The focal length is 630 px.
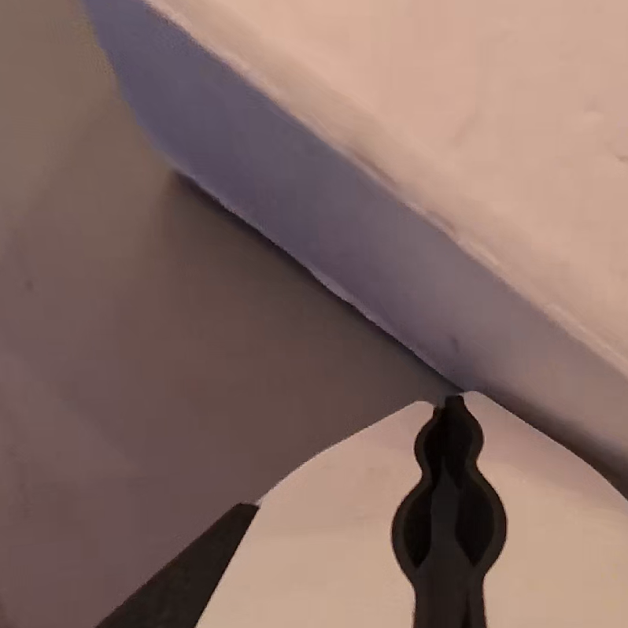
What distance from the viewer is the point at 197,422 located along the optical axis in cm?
17.1

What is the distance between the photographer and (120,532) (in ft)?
0.573

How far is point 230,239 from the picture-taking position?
0.179 metres

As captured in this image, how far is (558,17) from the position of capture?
0.093 m

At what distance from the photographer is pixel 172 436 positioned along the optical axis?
0.570ft

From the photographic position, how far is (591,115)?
8.8 centimetres

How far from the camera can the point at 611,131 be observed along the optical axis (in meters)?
0.087

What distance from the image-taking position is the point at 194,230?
184mm
